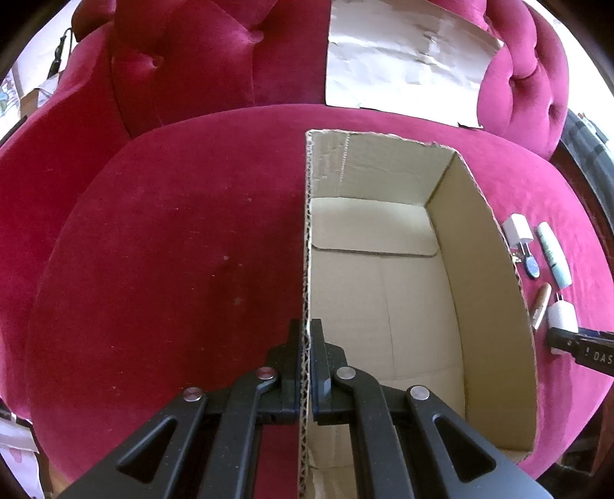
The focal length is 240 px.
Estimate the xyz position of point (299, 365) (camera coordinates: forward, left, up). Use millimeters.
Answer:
(80, 1, -36)

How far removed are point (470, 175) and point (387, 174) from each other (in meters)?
0.066

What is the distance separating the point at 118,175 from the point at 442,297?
41.2 cm

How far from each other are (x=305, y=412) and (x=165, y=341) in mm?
122

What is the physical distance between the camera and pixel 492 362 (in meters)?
0.099

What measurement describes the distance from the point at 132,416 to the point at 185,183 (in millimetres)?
225

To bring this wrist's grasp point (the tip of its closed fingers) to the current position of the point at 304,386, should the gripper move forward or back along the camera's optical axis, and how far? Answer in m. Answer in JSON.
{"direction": "back", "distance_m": 0.055}

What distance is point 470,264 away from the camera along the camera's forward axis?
13.4cm

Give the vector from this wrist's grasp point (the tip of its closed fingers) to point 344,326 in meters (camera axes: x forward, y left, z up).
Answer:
(0.015, -0.027, -0.004)

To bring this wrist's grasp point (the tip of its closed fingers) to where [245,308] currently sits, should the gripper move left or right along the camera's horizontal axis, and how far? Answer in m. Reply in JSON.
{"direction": "left", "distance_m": 0.038}

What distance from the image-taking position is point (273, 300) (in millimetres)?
158

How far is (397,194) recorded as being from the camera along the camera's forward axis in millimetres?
182

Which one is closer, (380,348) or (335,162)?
(380,348)

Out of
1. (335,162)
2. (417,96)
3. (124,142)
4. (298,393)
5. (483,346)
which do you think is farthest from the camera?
(124,142)

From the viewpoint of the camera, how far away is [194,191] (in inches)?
8.42

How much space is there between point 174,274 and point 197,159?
156 mm

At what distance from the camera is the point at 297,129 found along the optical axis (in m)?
0.266

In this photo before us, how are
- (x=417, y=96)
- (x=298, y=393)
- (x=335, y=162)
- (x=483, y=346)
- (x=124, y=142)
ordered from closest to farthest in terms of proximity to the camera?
1. (x=298, y=393)
2. (x=483, y=346)
3. (x=335, y=162)
4. (x=417, y=96)
5. (x=124, y=142)

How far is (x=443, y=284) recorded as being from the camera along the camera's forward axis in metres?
0.159

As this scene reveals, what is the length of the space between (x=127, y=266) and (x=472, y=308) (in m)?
0.276

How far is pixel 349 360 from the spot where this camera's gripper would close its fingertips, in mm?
38

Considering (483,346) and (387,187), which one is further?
(387,187)

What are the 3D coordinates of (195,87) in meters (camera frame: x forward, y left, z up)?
(0.289, 0.183, 0.306)

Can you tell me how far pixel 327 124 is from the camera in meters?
0.272

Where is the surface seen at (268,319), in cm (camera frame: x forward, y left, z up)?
(15.2, 2.2, -3.5)

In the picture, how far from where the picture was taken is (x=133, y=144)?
0.291 m

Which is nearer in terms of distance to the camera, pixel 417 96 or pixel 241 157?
pixel 241 157
